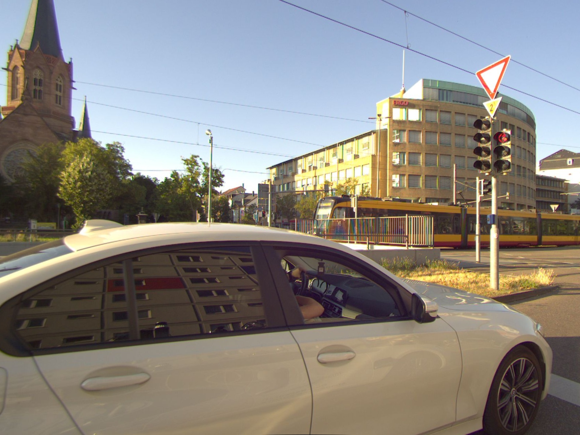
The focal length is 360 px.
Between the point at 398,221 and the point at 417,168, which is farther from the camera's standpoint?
the point at 417,168

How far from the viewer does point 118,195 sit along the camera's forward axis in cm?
5929

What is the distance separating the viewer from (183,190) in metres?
53.6

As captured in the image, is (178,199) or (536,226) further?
(178,199)

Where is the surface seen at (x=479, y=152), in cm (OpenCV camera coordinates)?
(389, -127, 710)

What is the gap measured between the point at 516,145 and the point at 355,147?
3104 cm

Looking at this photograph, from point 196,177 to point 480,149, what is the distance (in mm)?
50542

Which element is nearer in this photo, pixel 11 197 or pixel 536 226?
pixel 536 226

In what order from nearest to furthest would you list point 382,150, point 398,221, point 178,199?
point 398,221
point 178,199
point 382,150

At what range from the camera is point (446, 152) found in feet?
192

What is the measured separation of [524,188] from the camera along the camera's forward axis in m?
69.4

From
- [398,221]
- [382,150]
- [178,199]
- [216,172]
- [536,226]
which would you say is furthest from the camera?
[382,150]

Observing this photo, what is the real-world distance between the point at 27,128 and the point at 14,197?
25.7 m

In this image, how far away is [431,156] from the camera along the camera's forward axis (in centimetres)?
5800

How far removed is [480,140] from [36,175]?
66.2 m

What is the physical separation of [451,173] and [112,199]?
5651 cm

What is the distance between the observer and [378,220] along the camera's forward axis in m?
15.0

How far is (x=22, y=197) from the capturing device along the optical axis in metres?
57.2

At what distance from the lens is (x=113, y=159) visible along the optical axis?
62605 millimetres

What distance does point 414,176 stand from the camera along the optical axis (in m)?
57.5

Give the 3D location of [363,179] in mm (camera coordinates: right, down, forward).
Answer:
(14329, -7079, 68824)

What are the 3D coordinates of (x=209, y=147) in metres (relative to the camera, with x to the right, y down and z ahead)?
(-9.10, -7.69, 41.52)

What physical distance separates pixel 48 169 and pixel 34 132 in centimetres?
2391
